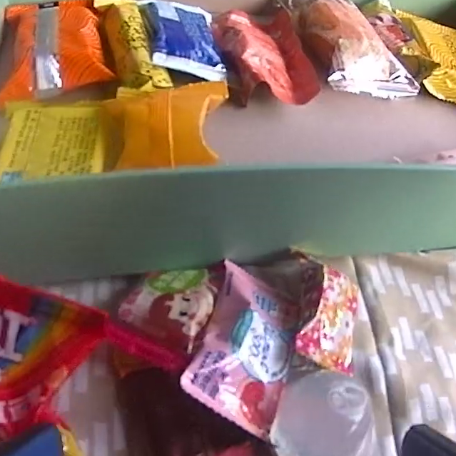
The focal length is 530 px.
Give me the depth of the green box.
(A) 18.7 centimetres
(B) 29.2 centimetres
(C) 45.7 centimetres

(A) 18.7 centimetres

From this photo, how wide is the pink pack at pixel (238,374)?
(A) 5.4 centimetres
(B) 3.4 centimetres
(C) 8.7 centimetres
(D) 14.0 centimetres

(B) 3.4 centimetres

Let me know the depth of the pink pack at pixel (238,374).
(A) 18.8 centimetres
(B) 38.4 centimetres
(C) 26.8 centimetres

(A) 18.8 centimetres

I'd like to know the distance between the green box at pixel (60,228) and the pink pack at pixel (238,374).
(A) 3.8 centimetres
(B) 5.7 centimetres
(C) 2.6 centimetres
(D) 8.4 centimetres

(D) 8.4 centimetres

